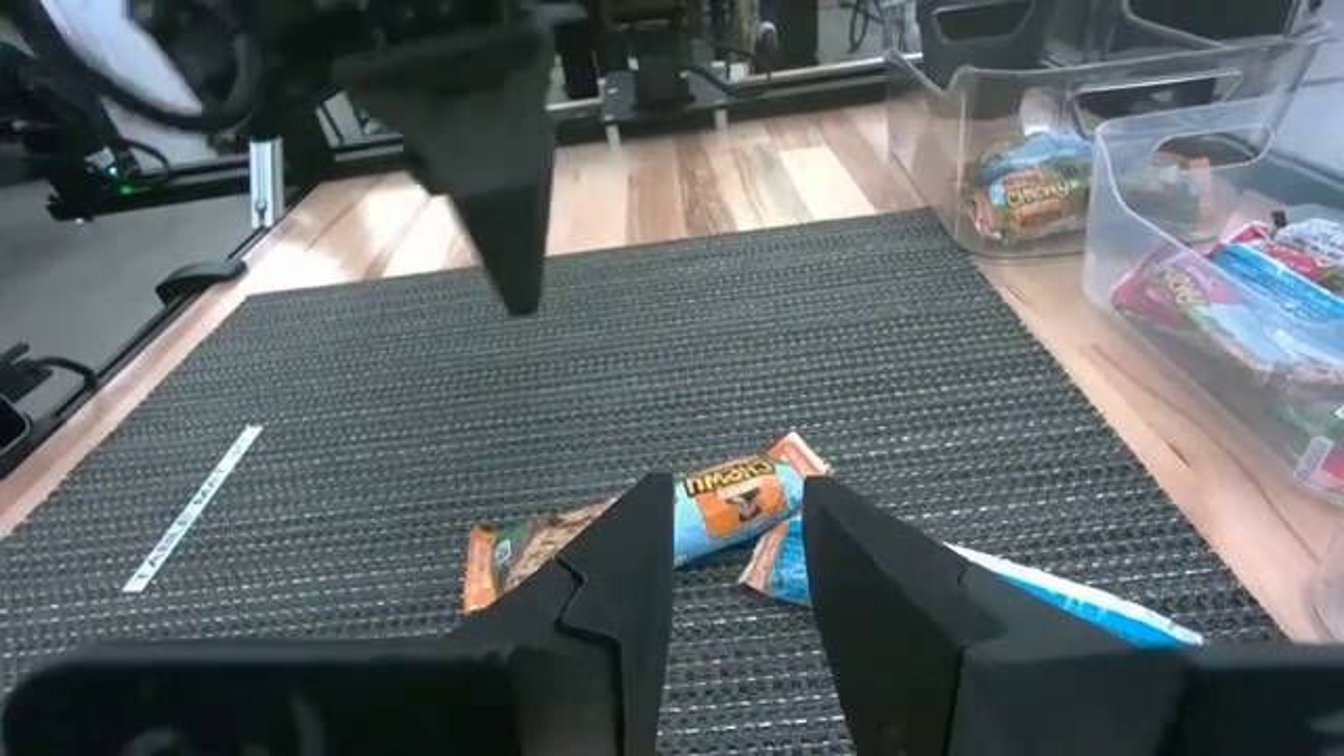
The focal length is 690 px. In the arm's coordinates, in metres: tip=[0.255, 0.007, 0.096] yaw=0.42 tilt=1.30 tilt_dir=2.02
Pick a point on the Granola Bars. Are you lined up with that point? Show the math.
Granola Bars: pixel (733, 511)
Spot straight below the gripper: below the picture
Offset right in the picture ~ 0.000 m
Offset up in the picture ~ 0.092 m
Picture right, in the arm's axes = (cos(yaw), sin(yaw)) = (cos(0.42), sin(0.42)) = (0.913, 0.408)
Picture up, in the arm's axes = (-sin(yaw), cos(yaw)) = (-0.408, 0.913)
Move = offset right * picture right + offset up * picture up = 0.000 * (0.913, 0.408) + 0.092 * (-0.408, 0.913) = (-0.038, 0.084) m
Goal = tip + move = (0.255, 0.007) + (-0.038, 0.084) = (0.217, 0.091) m
Length of the move = sqrt((-0.038)**2 + 0.084**2) = 0.092 m
Lined up (within 0.02 m)? 0.092 >= 0.02, so no
